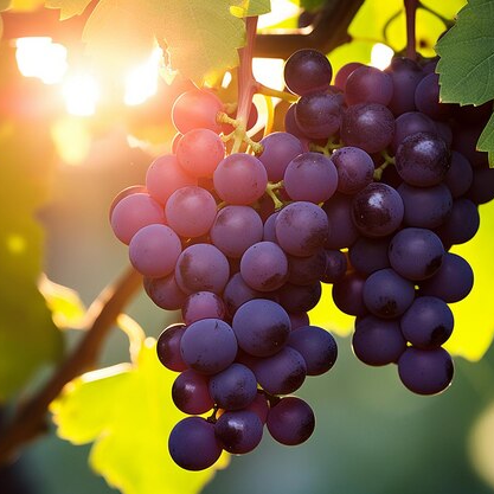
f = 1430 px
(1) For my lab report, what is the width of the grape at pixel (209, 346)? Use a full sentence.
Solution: From the image, the width of the grape at pixel (209, 346) is estimated at 1.6 cm.
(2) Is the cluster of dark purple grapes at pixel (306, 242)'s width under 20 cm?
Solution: Yep.
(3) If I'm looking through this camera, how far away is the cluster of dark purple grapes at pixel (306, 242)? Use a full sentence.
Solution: Seen from the camera, the cluster of dark purple grapes at pixel (306, 242) lies at a depth of 41.4 cm.
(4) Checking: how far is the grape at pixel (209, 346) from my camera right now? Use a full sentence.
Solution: The range from the camera to the grape at pixel (209, 346) is 40.7 cm.
